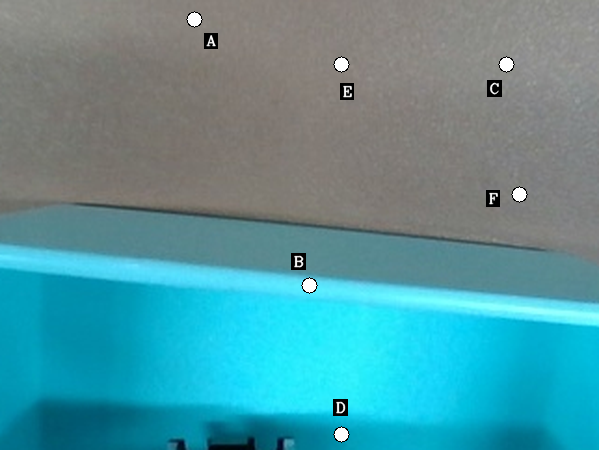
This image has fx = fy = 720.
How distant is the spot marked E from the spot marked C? about 37 millimetres
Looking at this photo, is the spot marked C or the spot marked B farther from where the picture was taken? the spot marked C
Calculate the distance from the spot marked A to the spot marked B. about 82 millimetres
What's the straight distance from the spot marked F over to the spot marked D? about 72 millimetres
